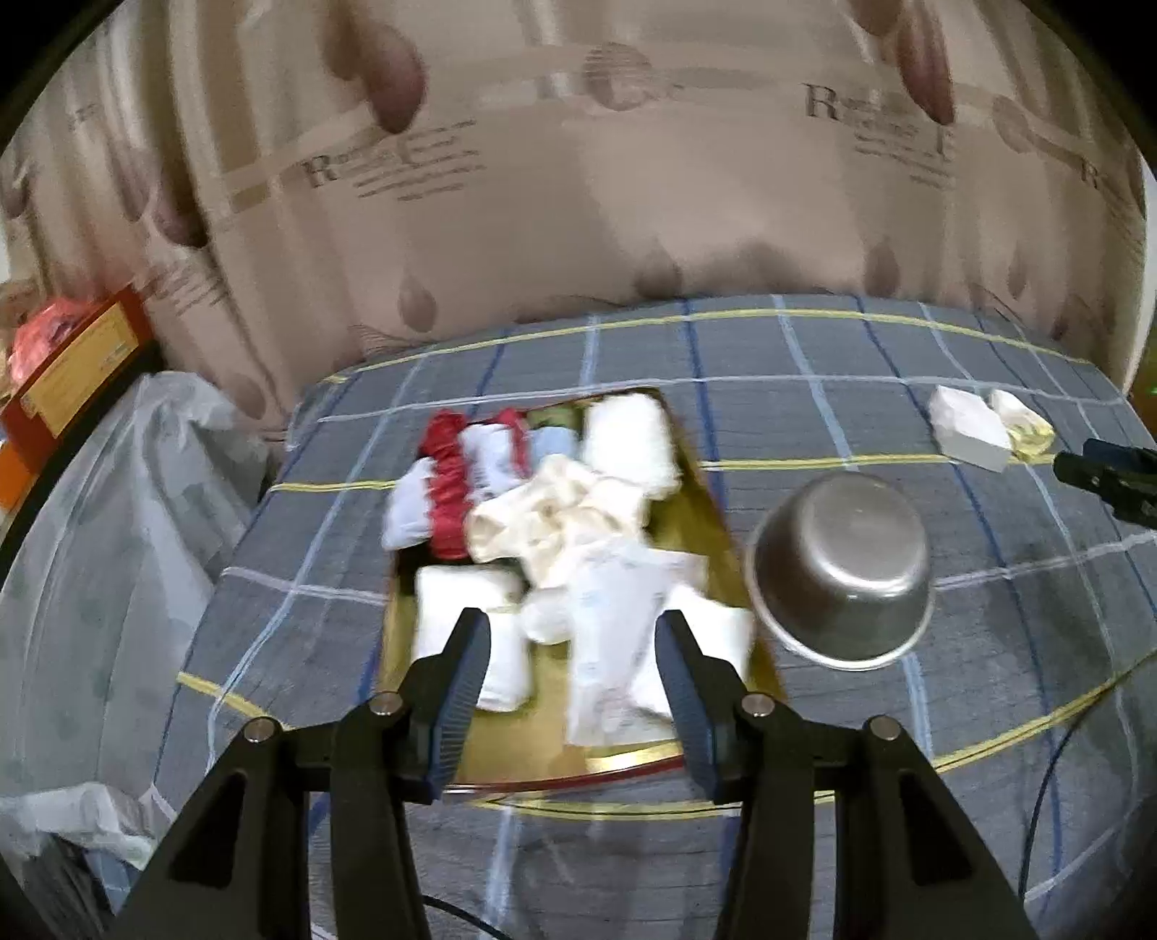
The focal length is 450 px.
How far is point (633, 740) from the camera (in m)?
0.182
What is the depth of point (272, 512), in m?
0.367
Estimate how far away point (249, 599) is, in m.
0.292
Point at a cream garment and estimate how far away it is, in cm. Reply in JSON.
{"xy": [557, 510], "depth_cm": 22.3}
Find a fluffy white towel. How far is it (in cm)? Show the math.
Pixel: (628, 447)
Edge pixels: (580, 453), (675, 441)
Size in the image = sqrt((675 - 580)**2 + (453 - 441)**2) = 96 px
Physical size ~ 5.9 cm
Distance from the camera = focal length * physical size / size in the image = 450 * 5.9 / 96 = 27.7 cm
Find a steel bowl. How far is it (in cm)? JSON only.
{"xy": [842, 571], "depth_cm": 18.7}
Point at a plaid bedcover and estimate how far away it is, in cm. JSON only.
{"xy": [832, 391], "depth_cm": 33.4}
